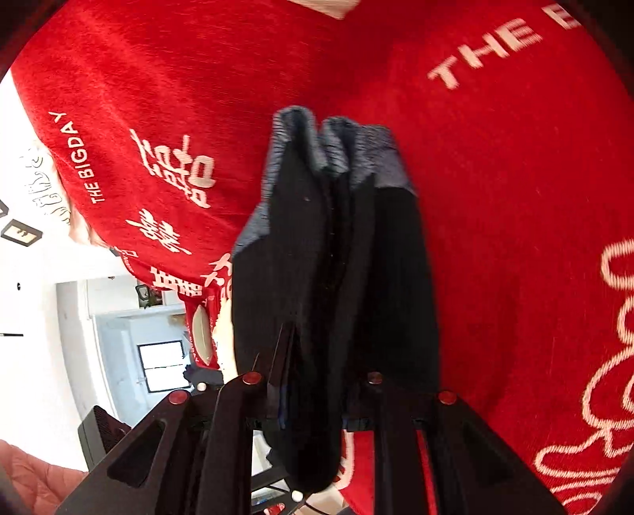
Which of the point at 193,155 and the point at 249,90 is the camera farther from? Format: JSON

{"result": "point at 193,155"}

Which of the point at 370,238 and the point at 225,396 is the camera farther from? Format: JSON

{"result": "point at 370,238"}

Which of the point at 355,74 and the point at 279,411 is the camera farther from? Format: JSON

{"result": "point at 355,74"}

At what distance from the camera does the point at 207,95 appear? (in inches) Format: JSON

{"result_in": 6.3}

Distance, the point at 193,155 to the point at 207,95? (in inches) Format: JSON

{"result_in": 3.7}

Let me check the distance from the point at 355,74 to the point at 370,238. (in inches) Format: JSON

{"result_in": 6.2}

